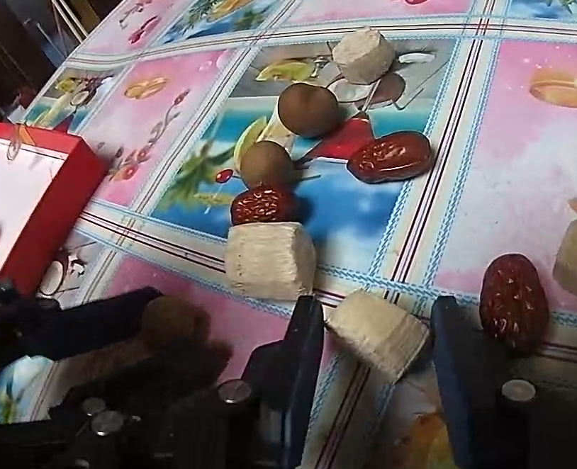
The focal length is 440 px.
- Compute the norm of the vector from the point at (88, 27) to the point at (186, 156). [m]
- around 2.103 m
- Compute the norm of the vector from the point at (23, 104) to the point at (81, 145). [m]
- around 3.256 m
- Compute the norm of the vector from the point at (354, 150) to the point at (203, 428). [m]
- around 0.127 m
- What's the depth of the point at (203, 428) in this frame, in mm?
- around 73 mm
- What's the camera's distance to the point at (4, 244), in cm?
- around 26.0 cm
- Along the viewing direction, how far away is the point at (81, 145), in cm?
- around 23.2 cm
